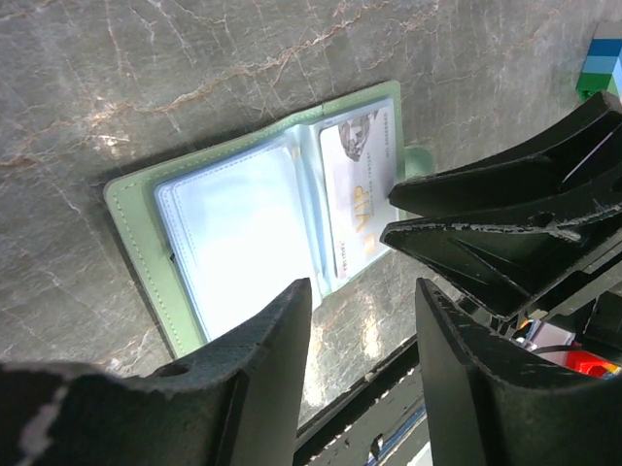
**Question:** Along the approach vector, what's the offset from the TCP to the whitish-grey VIP card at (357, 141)?
**Answer:** Roughly 3.7 inches.

